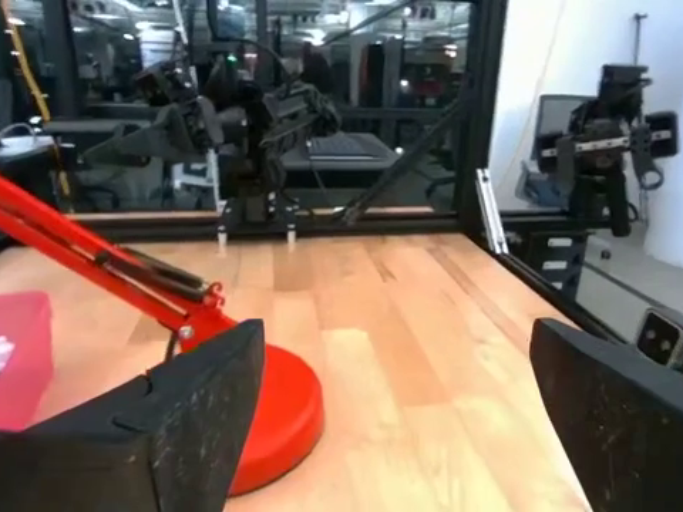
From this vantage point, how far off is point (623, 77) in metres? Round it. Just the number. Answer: 0.67
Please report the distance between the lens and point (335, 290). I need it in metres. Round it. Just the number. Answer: 0.57
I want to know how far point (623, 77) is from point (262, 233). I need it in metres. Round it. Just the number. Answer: 0.60
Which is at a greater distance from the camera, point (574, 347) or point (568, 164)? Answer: point (568, 164)
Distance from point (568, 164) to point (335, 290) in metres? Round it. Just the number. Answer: 0.42
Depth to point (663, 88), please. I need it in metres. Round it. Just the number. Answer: 3.12
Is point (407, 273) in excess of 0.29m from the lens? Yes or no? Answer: Yes
